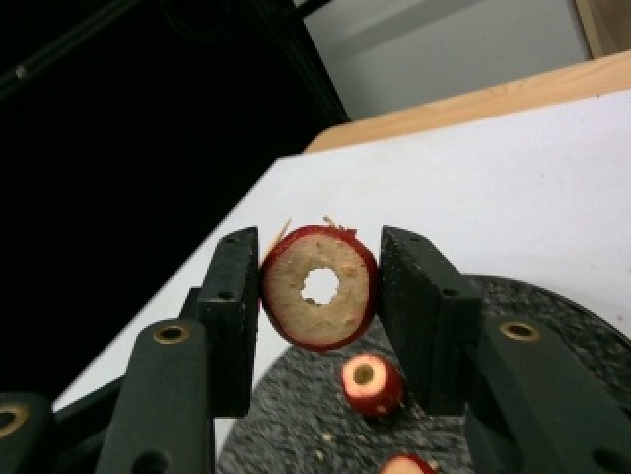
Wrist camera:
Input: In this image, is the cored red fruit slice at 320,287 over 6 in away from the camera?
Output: Yes.
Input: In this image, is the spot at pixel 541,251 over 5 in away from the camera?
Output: Yes.
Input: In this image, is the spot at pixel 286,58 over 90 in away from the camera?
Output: No.
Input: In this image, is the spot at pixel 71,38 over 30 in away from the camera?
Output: Yes.
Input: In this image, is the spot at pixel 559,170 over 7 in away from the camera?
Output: Yes.
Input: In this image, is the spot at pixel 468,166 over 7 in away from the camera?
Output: Yes.
